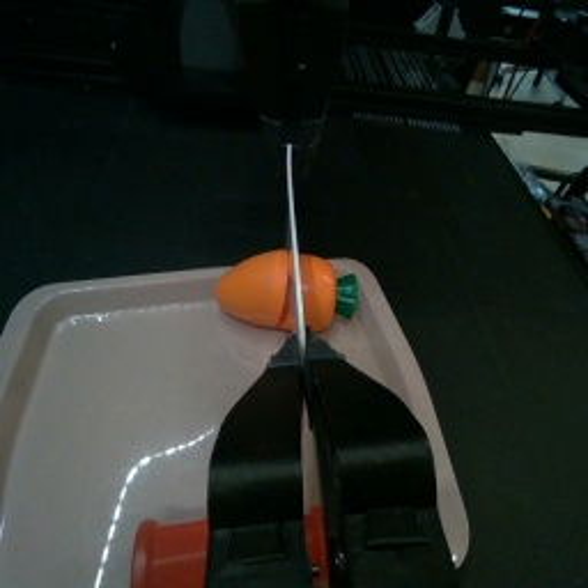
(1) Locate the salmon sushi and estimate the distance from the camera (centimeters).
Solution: no salmon sushi in view
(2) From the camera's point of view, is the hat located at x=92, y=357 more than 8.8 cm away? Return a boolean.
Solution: not in this picture
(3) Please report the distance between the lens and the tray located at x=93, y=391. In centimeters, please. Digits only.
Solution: 19.1
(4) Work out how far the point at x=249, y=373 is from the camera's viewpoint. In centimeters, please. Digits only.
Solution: 20.7
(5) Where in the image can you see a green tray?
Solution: no green tray visible
